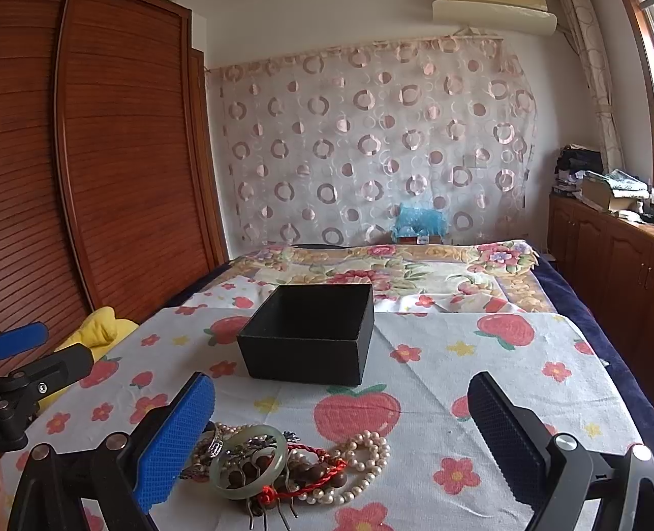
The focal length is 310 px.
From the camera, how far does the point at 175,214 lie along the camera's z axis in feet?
4.01

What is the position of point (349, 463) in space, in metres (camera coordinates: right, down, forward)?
(0.016, 0.152, 0.206)

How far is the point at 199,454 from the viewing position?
0.22 metres

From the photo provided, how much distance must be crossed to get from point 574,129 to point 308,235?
7.133ft

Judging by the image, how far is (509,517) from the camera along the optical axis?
0.13m

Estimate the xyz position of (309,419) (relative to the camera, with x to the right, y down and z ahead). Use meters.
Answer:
(-0.017, 0.140, 0.262)

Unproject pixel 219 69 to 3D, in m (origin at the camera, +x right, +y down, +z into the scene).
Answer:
(-0.865, -1.568, 2.032)

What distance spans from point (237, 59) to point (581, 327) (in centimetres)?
266.6

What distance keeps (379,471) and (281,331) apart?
9.64 inches

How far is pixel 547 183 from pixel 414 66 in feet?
3.98

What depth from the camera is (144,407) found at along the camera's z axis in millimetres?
286

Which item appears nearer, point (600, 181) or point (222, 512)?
point (222, 512)

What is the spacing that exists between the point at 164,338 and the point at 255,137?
2.06 m

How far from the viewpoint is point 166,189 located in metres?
1.17

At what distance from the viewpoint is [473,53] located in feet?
5.21

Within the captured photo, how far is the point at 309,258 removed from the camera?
151.6 centimetres

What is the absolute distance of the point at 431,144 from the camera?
1916 mm

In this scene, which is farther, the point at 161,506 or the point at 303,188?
the point at 303,188

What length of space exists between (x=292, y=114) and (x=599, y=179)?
1985 mm

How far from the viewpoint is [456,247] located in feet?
4.56

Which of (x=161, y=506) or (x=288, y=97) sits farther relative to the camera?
(x=288, y=97)

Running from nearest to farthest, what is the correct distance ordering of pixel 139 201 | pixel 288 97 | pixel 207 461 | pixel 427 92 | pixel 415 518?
pixel 415 518 < pixel 207 461 < pixel 139 201 < pixel 427 92 < pixel 288 97

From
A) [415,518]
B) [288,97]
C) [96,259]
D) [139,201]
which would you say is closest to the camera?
[415,518]
